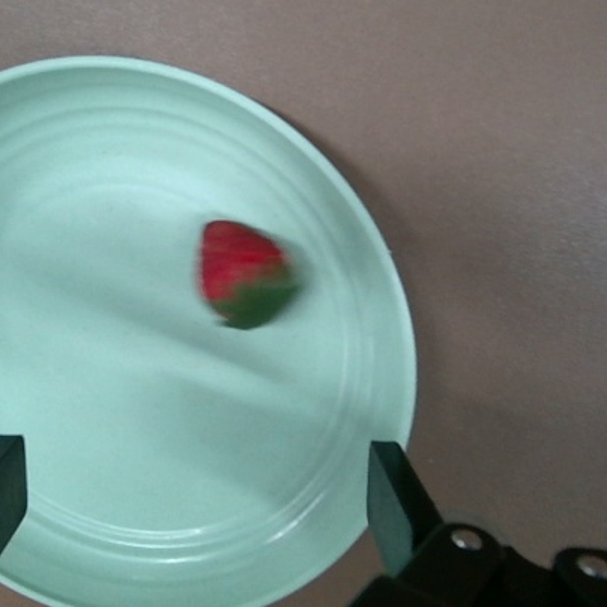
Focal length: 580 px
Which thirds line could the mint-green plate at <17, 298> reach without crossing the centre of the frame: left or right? Left.
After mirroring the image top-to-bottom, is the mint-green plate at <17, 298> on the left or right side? Left.
